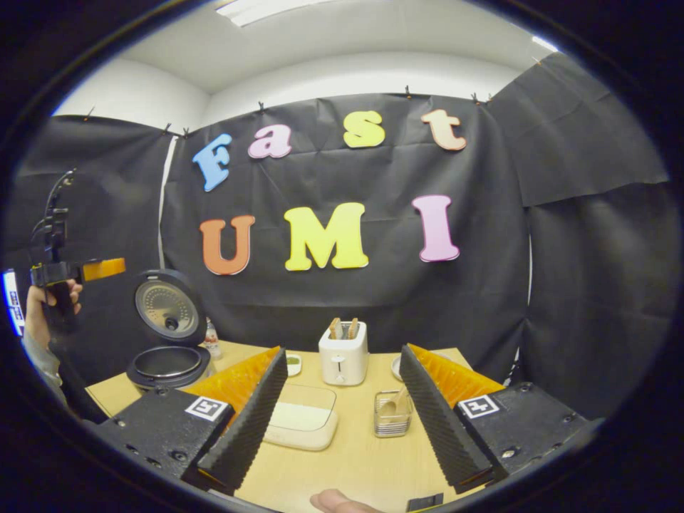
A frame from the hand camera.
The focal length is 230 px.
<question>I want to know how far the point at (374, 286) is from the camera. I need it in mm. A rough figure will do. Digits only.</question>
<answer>926</answer>
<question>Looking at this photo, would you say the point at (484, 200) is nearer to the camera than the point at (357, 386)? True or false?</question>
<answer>False</answer>
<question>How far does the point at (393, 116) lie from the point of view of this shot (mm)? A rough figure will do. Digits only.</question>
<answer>963</answer>
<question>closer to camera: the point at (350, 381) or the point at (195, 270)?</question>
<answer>point at (350, 381)</answer>
